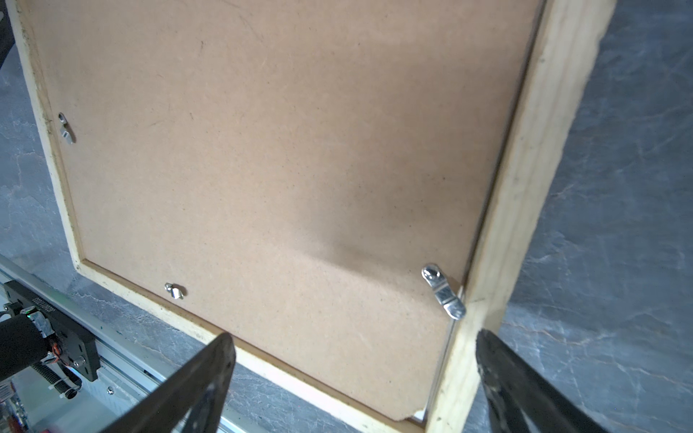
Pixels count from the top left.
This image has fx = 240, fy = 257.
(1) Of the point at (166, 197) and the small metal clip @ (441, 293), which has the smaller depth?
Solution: small metal clip @ (441, 293)
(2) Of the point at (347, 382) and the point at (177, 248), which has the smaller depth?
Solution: point at (347, 382)
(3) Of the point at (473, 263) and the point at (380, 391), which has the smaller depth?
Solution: point at (473, 263)
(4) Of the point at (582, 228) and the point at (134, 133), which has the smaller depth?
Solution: point at (582, 228)
